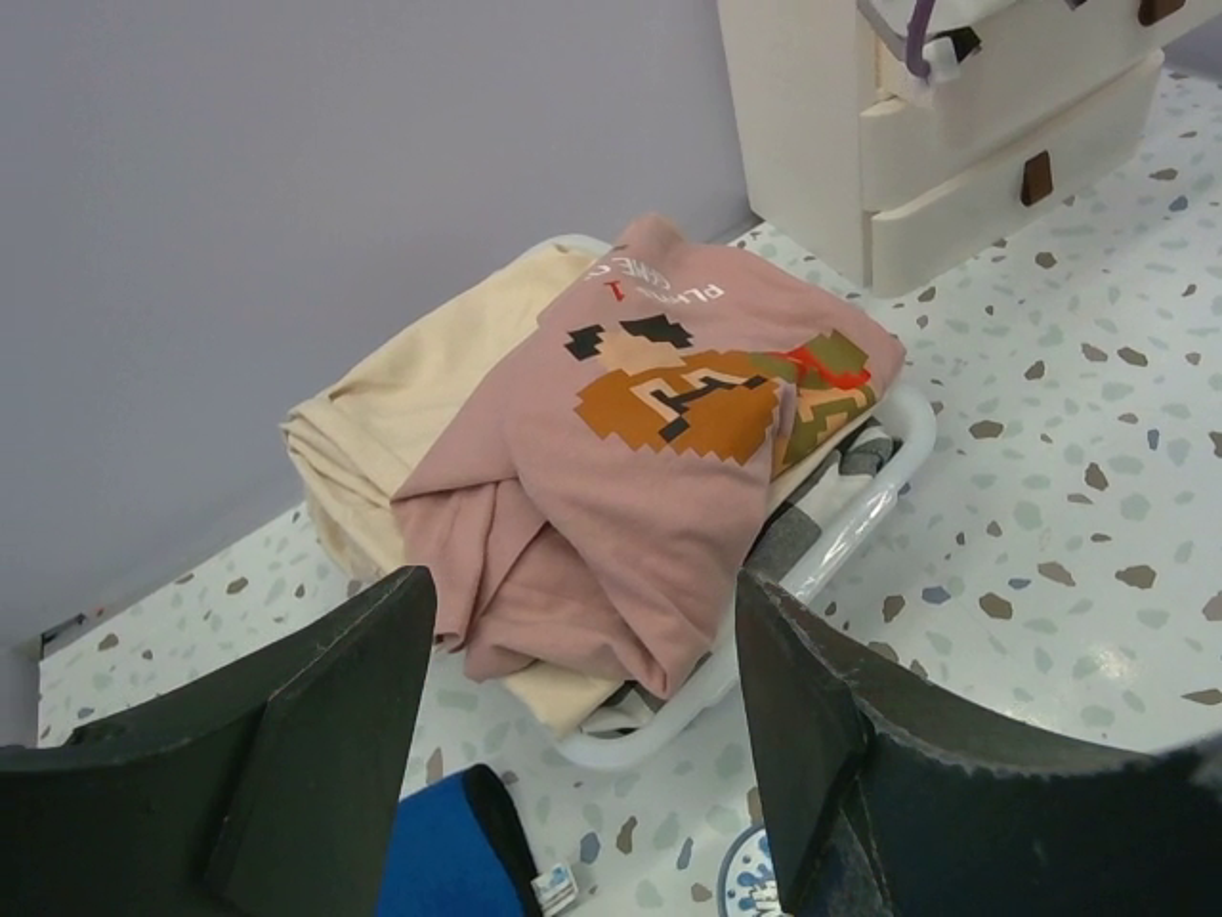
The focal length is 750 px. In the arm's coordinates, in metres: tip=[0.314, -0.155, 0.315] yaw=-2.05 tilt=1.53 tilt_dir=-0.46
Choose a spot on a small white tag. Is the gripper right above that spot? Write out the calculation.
Small white tag: at (554, 887)
Going straight down, the gripper lands at: (776, 877)
Gap right in the picture ~ -0.116 m
Gap up in the picture ~ 0.000 m
Picture right, in the arm's axes = (cos(yaw), sin(yaw)) = (cos(-2.05), sin(-2.05)) = (-0.461, -0.887)
Picture up, in the arm's axes = (-sin(yaw), cos(yaw)) = (0.887, -0.461)
Move = gap right * picture right + gap up * picture up = -0.116 * (-0.461, -0.887) + 0.000 * (0.887, -0.461) = (0.053, 0.103) m
Goal = tip + move = (0.314, -0.155) + (0.053, 0.103) = (0.367, -0.052) m
Distance to move = sqrt(0.053**2 + 0.103**2) = 0.116 m
Lined up (within 0.02 m)? 0.116 >= 0.02, so no
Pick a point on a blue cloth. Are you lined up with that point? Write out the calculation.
Blue cloth: at (443, 864)
Going straight down, the gripper lands at: (776, 877)
Gap right in the picture ~ -0.179 m
Gap up in the picture ~ 0.013 m
Picture right, in the arm's axes = (cos(yaw), sin(yaw)) = (cos(-2.05), sin(-2.05)) = (-0.461, -0.887)
Picture up, in the arm's axes = (-sin(yaw), cos(yaw)) = (0.887, -0.461)
Move = gap right * picture right + gap up * picture up = -0.179 * (-0.461, -0.887) + 0.013 * (0.887, -0.461) = (0.094, 0.153) m
Goal = tip + move = (0.314, -0.155) + (0.094, 0.153) = (0.408, -0.002) m
Distance to move = sqrt(0.094**2 + 0.153**2) = 0.180 m
Lined up (within 0.02 m)? 0.180 >= 0.02, so no
